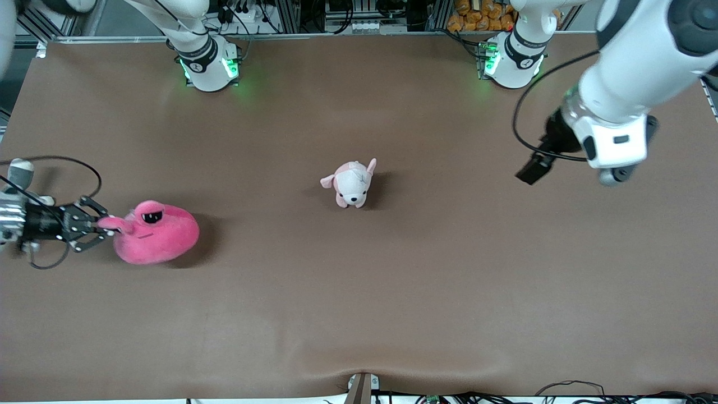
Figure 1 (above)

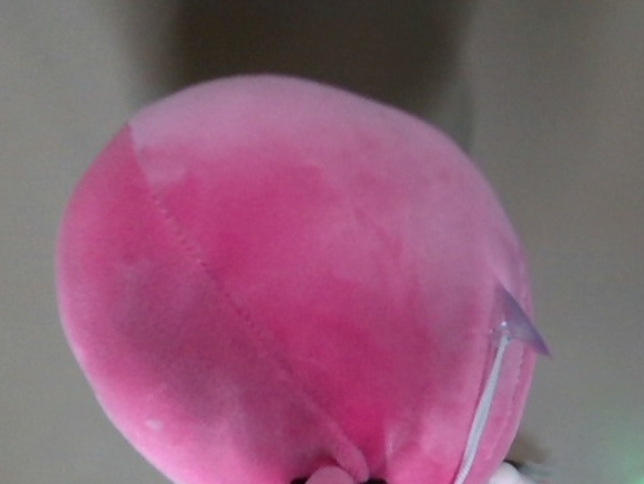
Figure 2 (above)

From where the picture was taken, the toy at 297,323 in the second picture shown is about 0.16 metres away.
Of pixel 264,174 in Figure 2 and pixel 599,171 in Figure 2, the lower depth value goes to pixel 264,174 in Figure 2.
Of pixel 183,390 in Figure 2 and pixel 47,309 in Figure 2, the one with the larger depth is pixel 47,309 in Figure 2.
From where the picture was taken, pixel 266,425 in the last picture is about 0.15 metres away.
